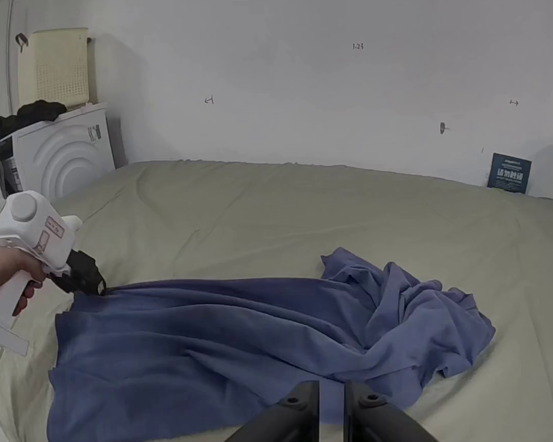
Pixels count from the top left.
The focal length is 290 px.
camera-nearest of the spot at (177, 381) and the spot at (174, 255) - The spot at (177, 381).
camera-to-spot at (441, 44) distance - 32 inches.
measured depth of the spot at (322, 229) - 23 inches.
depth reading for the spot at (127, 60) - 52 inches.
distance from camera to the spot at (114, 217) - 29 inches.
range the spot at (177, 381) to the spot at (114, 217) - 24 inches.
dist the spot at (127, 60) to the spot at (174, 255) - 54 inches.
